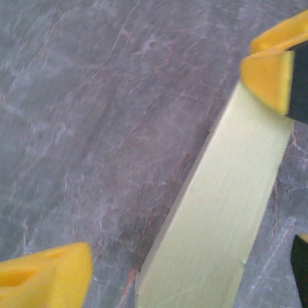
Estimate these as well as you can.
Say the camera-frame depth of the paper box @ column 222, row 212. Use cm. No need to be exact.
Approx. 13 cm.

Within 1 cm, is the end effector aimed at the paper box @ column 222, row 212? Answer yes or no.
No.

